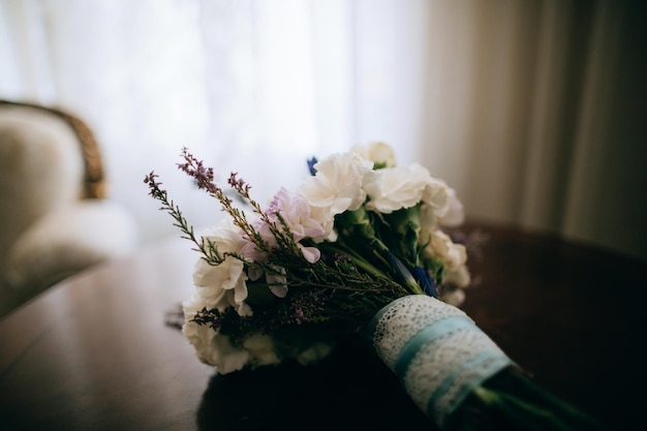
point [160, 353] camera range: 0.482m
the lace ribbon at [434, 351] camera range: 0.309m
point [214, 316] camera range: 0.369m
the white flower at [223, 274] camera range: 0.363m
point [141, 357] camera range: 0.479m
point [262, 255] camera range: 0.360m
